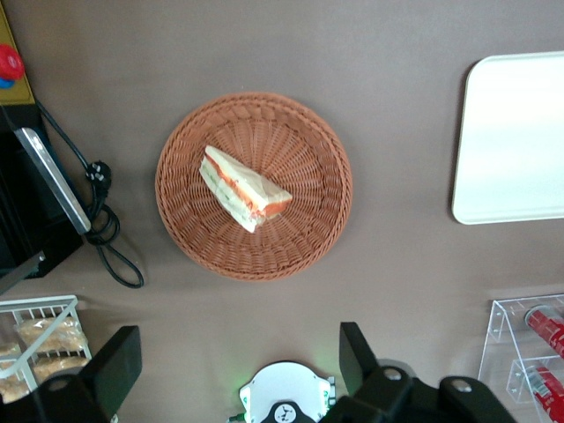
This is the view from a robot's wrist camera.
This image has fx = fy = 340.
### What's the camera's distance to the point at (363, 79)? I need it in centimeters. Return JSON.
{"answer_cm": 51}

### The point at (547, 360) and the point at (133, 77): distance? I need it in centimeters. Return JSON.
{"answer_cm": 94}

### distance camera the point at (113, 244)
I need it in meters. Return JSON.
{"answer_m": 0.59}

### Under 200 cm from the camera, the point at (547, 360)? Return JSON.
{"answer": true}

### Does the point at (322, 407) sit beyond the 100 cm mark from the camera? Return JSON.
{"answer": false}

